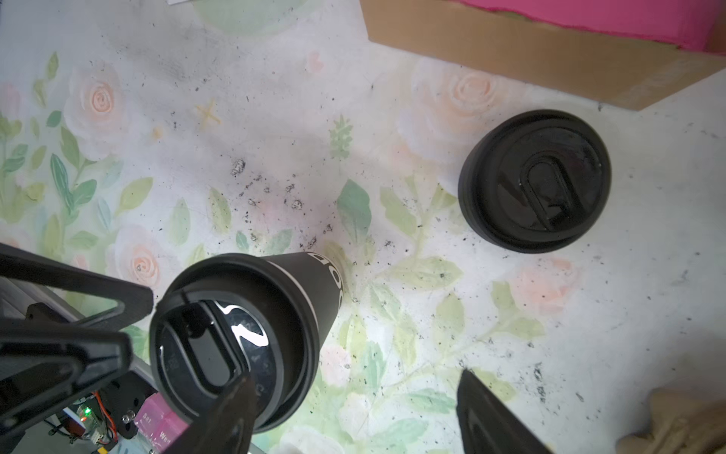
Query: the move, not forward, that aims the claw at the lid at (535, 174)?
A. right: 11.4 centimetres; up: 4.9 centimetres
B. left: 11.4 centimetres; up: 4.9 centimetres
C. left: 11.4 centimetres; down: 4.9 centimetres
D. right: 11.4 centimetres; down: 4.9 centimetres
Result: A.
Query: How much reach is still needed along the approach axis to get level with the lid at (535, 174)?
A. 5.5 centimetres
B. 10.1 centimetres
Result: B.
